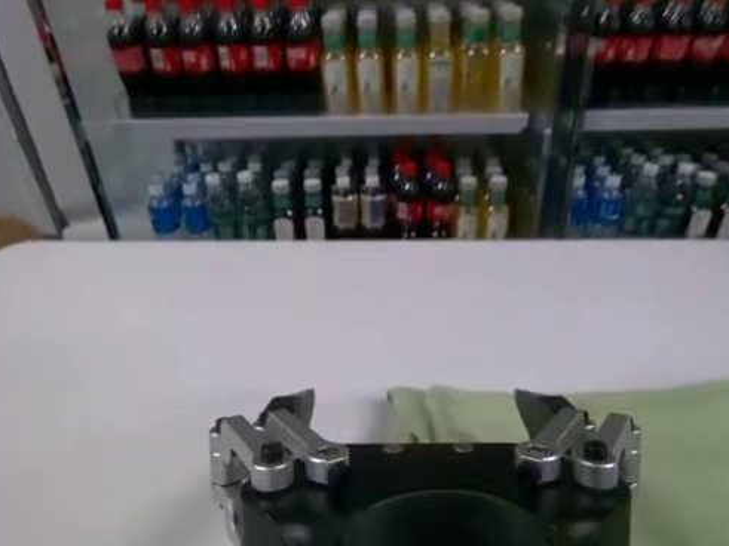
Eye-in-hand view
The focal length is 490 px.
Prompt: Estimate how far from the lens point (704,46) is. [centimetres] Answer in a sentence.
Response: In this image, the depth of point (704,46) is roughly 96.1 cm.

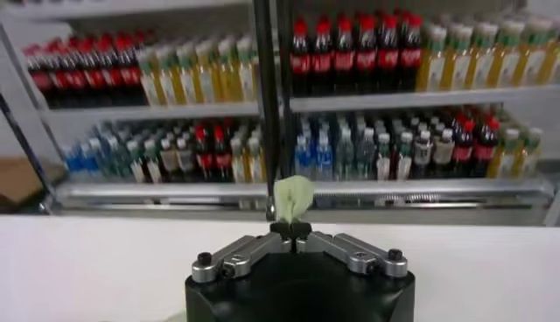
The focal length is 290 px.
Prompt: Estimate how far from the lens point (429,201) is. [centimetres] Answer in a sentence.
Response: In this image, the depth of point (429,201) is roughly 104.6 cm.

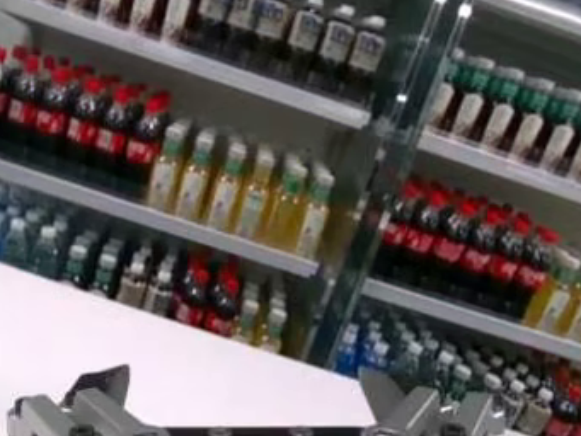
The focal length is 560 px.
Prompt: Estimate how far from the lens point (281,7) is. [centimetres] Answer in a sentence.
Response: In this image, the depth of point (281,7) is roughly 125.8 cm.

